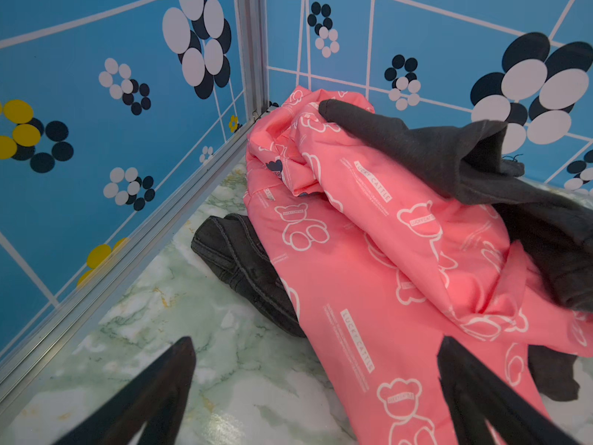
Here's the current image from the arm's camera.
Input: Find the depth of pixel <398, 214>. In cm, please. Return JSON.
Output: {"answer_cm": 18.1}
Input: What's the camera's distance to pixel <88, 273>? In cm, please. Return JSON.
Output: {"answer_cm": 31.8}
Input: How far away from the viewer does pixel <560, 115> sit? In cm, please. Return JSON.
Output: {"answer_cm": 36.6}
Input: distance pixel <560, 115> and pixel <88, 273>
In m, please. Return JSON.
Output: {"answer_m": 0.711}
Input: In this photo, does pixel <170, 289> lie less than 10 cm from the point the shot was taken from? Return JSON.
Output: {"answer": false}
